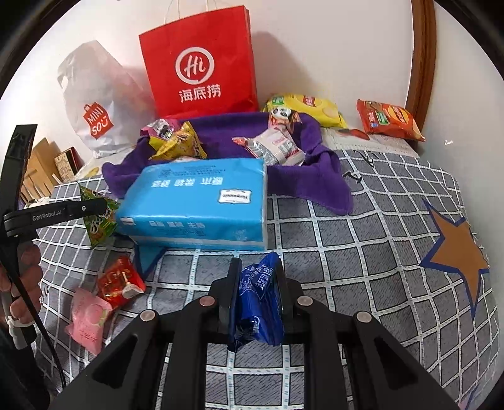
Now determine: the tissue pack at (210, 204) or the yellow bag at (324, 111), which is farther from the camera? The yellow bag
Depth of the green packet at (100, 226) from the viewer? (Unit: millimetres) 177 mm
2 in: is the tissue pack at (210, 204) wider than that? Yes
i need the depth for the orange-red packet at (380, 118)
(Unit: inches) 14 in
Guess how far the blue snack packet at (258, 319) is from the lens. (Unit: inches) 3 in
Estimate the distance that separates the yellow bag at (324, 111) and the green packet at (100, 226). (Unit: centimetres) 45 cm
